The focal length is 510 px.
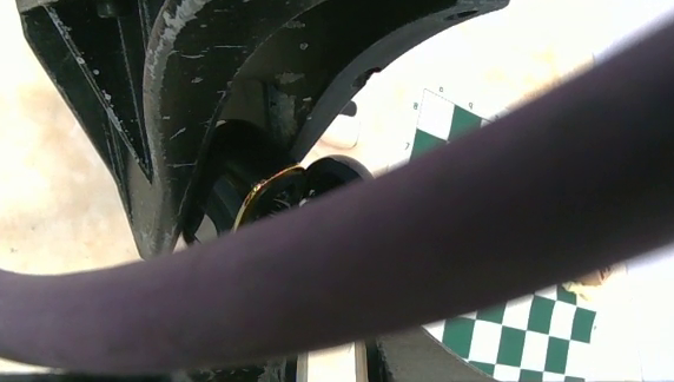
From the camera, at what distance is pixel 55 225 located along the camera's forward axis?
298mm

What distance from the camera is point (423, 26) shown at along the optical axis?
0.11m

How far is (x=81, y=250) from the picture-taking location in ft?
1.00

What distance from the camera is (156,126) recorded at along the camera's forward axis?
0.357ft

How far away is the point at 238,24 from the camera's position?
8.3 centimetres

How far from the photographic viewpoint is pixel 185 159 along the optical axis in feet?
0.41

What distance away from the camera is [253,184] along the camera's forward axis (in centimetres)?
12.6

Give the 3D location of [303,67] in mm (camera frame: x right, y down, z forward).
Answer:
(-9, -32, 134)

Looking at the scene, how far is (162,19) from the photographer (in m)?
0.08

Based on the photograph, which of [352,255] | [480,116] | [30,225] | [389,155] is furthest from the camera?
[480,116]

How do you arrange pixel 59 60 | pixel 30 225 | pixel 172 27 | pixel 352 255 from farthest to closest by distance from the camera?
pixel 30 225
pixel 59 60
pixel 172 27
pixel 352 255

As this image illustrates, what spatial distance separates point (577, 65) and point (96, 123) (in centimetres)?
55.9

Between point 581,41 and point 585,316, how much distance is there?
31.2cm

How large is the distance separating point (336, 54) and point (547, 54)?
0.49 m

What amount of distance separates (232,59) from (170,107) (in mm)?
18

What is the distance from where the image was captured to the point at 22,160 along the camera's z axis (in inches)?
11.44

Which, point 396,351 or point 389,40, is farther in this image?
point 389,40

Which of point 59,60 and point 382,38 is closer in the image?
point 382,38

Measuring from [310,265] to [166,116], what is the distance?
7.6cm

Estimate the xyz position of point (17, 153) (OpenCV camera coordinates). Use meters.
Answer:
(-0.180, -0.021, 0.289)

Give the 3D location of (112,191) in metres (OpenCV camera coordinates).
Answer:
(-0.137, 0.000, 0.314)

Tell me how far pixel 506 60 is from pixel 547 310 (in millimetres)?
260

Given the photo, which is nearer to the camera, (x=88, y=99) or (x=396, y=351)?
(x=396, y=351)
